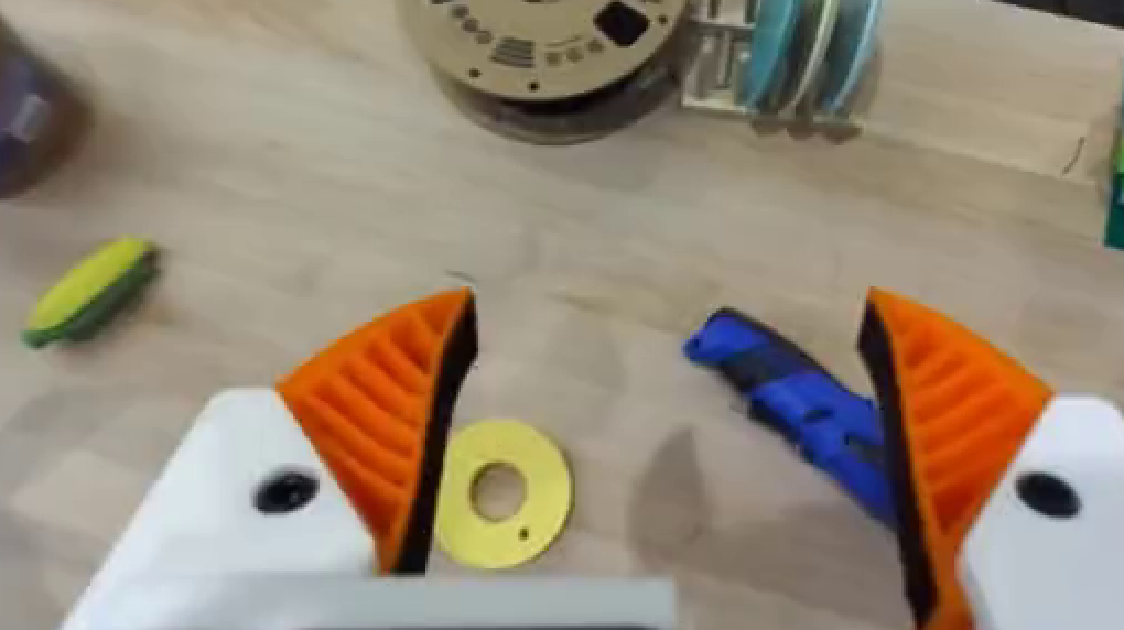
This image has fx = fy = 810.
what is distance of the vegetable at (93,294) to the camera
Estimated at 0.524 m.
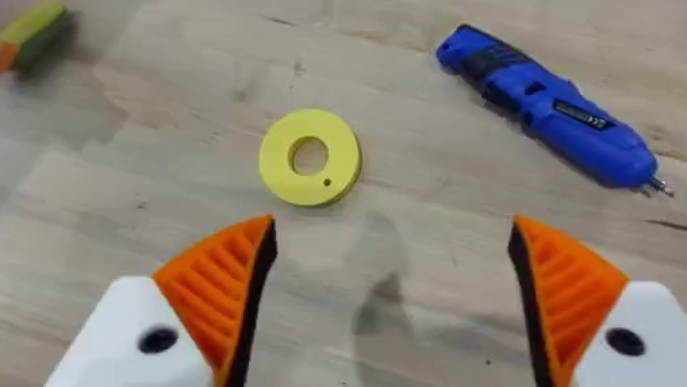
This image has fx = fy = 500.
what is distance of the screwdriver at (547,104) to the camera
Estimated at 0.404 m.
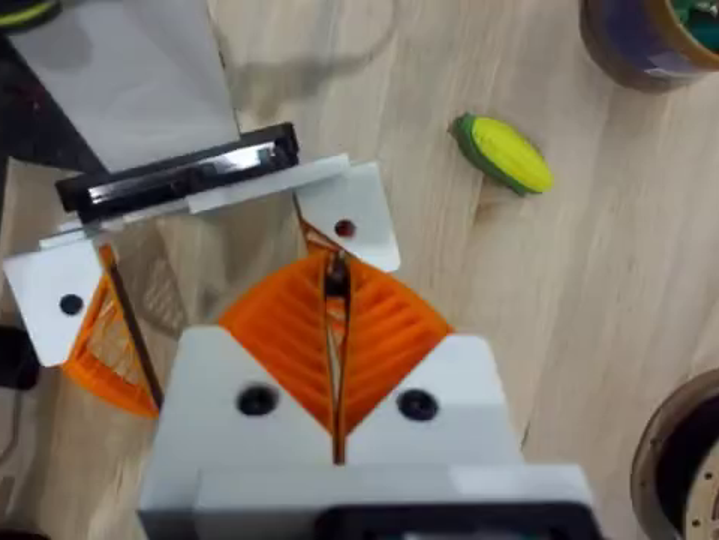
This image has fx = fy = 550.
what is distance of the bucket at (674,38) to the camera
Estimated at 0.361 m.
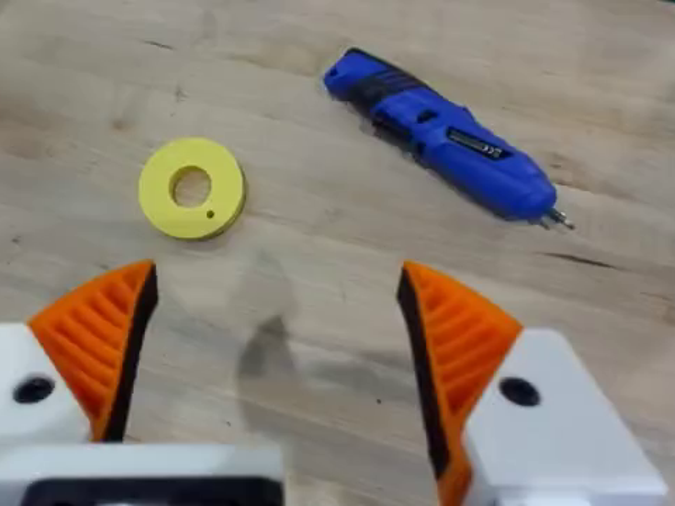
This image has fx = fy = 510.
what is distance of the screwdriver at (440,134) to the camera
Estimated at 0.399 m.
